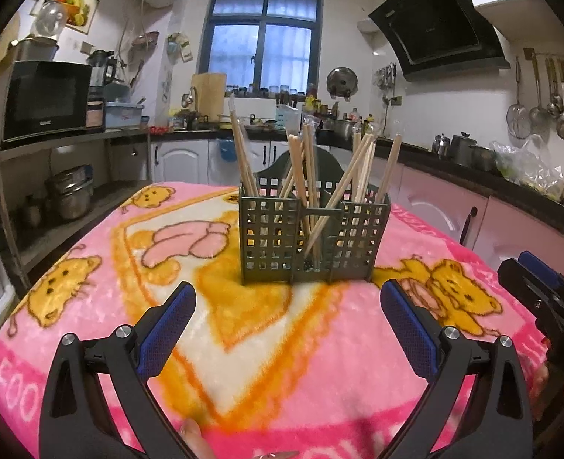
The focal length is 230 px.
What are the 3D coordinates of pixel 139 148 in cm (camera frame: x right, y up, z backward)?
(-96.9, 54.2, -125.6)

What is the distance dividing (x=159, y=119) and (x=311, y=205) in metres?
1.851

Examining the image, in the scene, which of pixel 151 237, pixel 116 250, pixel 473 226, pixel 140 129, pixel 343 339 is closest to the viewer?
pixel 343 339

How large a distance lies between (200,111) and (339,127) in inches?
45.68

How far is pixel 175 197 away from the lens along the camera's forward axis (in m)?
0.559

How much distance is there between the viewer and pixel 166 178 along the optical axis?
4.587 ft

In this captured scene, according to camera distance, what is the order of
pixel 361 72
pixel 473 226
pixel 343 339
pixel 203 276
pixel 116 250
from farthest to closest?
pixel 361 72 > pixel 473 226 > pixel 116 250 > pixel 203 276 > pixel 343 339

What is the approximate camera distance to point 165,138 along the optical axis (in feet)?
4.244

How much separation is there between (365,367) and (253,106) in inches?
79.53

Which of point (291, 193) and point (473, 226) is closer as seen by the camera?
point (291, 193)

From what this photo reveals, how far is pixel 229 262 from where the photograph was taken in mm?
305

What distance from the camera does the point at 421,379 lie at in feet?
0.462

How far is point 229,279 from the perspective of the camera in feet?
0.891

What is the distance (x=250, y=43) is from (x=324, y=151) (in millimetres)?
2171

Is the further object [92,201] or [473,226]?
[92,201]

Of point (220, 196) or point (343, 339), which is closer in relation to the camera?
point (343, 339)

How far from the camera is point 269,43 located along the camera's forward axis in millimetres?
1645

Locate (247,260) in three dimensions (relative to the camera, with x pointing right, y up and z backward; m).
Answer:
(-0.039, -0.035, -0.257)

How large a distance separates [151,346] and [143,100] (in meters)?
1.586

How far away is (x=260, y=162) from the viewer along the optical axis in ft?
4.743

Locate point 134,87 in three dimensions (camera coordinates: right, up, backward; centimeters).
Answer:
(-119.4, 112.2, -127.1)

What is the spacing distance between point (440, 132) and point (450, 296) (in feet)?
4.161

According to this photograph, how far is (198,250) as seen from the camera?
32.6 centimetres
